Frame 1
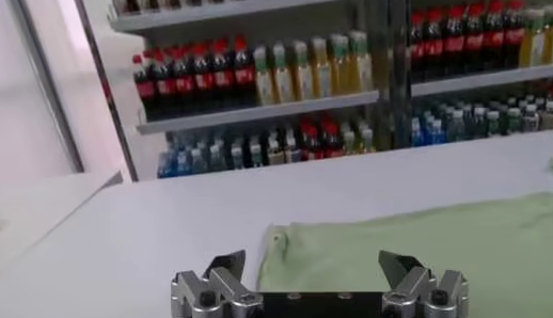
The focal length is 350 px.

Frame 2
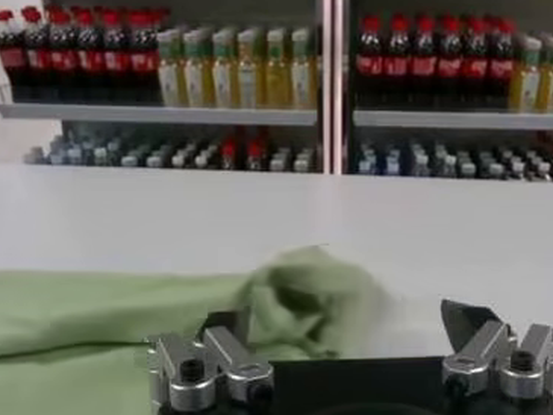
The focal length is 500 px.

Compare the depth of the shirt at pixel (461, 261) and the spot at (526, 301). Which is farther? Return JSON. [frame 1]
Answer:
{"value": "shirt at pixel (461, 261)"}
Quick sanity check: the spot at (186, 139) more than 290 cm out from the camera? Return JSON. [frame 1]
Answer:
{"value": false}
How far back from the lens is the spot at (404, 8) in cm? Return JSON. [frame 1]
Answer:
{"value_cm": 110.5}
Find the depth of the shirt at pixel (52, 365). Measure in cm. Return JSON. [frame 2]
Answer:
{"value_cm": 30.5}
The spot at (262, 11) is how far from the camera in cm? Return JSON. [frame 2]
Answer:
{"value_cm": 165.8}
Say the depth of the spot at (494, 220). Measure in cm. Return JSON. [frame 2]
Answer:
{"value_cm": 47.4}
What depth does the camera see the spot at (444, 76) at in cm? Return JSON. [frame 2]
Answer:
{"value_cm": 132.6}
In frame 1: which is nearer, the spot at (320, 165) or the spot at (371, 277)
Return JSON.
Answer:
{"value": "spot at (371, 277)"}
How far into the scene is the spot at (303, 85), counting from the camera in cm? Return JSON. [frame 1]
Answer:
{"value_cm": 128.8}
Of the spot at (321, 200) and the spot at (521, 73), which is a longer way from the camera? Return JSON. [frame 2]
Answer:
{"value": "spot at (521, 73)"}
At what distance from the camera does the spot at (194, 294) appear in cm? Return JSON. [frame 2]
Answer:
{"value_cm": 34.6}
